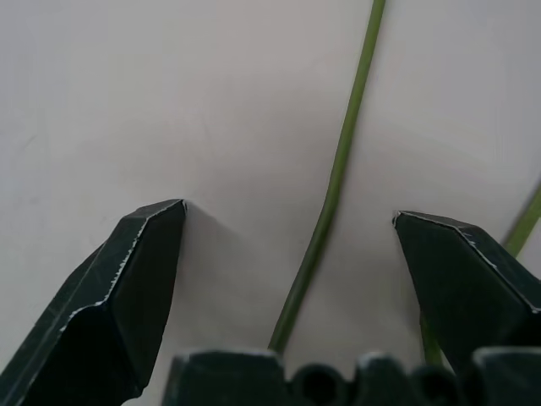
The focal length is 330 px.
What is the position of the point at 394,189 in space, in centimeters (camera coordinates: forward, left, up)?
(10.1, -3.8, 0.4)

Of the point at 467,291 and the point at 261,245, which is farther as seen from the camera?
the point at 261,245

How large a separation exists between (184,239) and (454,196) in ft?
0.271

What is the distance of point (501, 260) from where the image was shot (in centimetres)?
6.4

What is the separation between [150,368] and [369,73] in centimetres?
10.2

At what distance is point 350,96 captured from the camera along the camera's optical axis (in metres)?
0.106

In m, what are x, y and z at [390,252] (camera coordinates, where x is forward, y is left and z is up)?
(0.098, -0.036, -0.015)

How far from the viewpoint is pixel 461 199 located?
10.1 cm

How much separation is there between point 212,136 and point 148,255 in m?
0.049

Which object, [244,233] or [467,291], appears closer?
[467,291]

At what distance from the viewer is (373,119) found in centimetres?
10.4

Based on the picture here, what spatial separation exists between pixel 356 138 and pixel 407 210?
2.7 cm

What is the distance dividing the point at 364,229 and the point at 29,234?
0.339ft

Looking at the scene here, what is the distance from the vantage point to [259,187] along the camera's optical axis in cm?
10.3

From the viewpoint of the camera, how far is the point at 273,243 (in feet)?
0.326

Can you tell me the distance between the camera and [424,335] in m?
0.093

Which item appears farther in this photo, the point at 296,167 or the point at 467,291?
the point at 296,167

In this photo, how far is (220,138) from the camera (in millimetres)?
106

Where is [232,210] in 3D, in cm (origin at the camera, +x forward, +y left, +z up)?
(10.2, 1.1, -0.2)

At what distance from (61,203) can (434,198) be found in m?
0.116

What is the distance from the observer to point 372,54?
0.353ft
